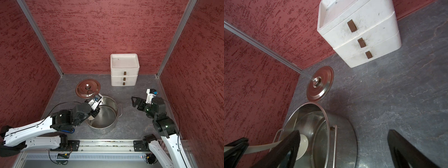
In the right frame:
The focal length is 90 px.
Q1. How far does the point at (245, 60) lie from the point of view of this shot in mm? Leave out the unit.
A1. 709

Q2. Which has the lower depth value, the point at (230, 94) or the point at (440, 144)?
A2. point at (440, 144)

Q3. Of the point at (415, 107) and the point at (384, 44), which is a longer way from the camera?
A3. point at (384, 44)

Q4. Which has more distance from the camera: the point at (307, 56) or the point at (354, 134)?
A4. point at (307, 56)

